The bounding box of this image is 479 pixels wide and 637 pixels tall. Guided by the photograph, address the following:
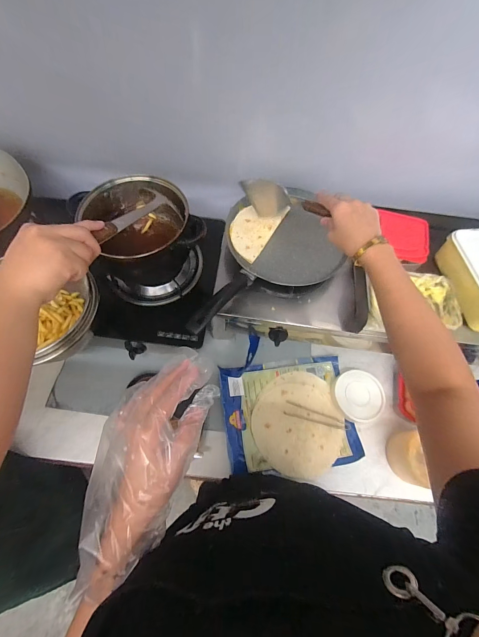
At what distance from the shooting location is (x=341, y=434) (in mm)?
607

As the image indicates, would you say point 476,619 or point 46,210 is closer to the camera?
point 476,619

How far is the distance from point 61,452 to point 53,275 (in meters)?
0.48

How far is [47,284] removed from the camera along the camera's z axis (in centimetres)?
29.1

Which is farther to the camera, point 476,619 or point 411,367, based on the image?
point 411,367

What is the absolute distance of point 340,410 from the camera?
2.055 feet

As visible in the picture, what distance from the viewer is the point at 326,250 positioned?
593 millimetres

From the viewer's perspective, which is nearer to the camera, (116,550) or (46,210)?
(116,550)

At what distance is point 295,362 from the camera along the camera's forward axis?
26.38 inches

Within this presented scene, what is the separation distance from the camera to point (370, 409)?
0.63 m

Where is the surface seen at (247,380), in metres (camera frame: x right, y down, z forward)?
(0.021, 0.148, 0.652)

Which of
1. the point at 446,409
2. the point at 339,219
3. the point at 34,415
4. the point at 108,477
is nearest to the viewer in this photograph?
the point at 108,477

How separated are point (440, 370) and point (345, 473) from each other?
370 mm

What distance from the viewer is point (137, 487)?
25.1 cm

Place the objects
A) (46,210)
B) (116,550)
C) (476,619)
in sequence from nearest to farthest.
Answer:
(476,619) < (116,550) < (46,210)

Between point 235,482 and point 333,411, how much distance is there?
0.27 meters

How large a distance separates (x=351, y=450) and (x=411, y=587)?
0.46 metres

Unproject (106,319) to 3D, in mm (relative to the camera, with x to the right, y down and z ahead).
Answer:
(-315, 3, 654)

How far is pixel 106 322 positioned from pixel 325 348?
54.5 cm

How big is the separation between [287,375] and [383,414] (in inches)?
9.17

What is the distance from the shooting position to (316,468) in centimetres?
57.3

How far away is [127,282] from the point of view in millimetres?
660

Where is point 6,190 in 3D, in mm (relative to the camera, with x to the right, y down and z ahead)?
(-550, -304, 656)
